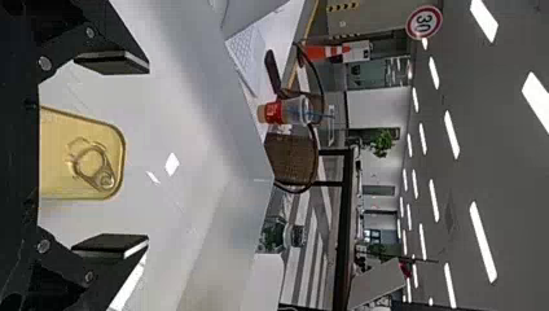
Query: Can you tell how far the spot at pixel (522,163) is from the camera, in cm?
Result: approx. 315.4 cm
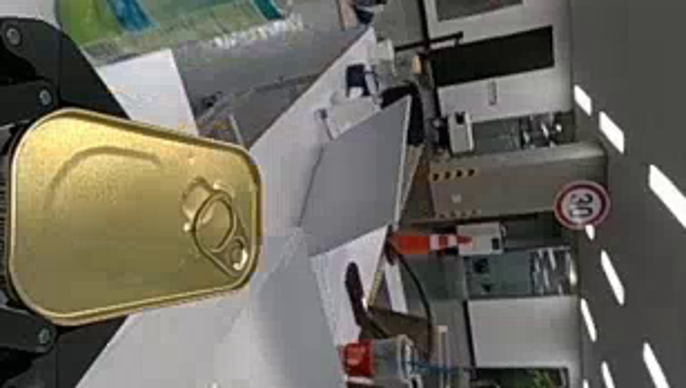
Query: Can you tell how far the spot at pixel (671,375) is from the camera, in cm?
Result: approx. 521.2 cm
